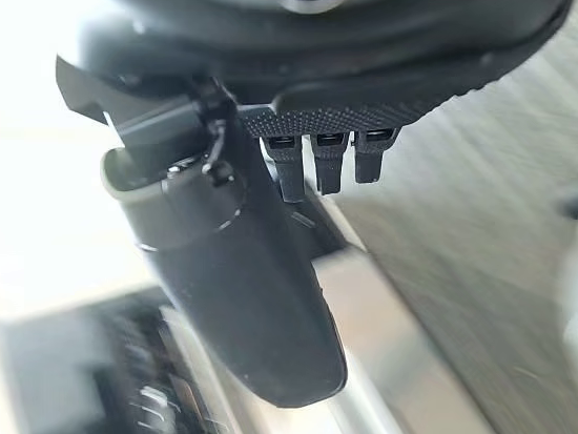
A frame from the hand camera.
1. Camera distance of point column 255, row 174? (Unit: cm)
6.0 cm
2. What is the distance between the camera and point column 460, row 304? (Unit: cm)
66.7 cm
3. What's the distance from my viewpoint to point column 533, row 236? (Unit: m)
0.567 m
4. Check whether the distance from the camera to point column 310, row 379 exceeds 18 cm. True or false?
false
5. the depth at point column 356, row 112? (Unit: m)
0.068 m
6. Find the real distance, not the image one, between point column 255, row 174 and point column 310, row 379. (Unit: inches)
2.3 in
